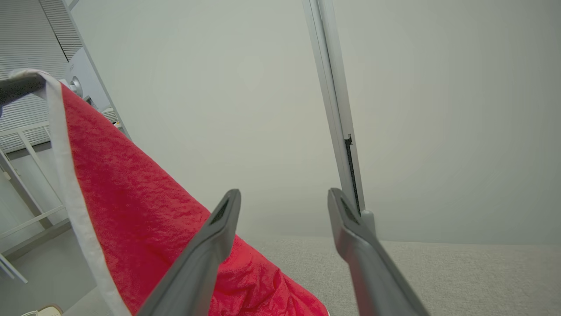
[request] how far away is pixel (437, 102) from the camera in this shot
(in inches)
[reply] About 20 inches
[request] Which of these two is further from the camera: pixel (359, 227), pixel (221, 19)?
[reply] Pixel (221, 19)
[request] Quick one: depth of pixel (336, 165), in inches?
[reply] About 26 inches
[request] How far away does pixel (363, 20) sit from the point where this was shot, in inches?
[reply] About 20 inches
[request] Which is farther from the spot the photo was taken from, pixel (325, 283) or pixel (375, 213)?
[reply] Pixel (375, 213)
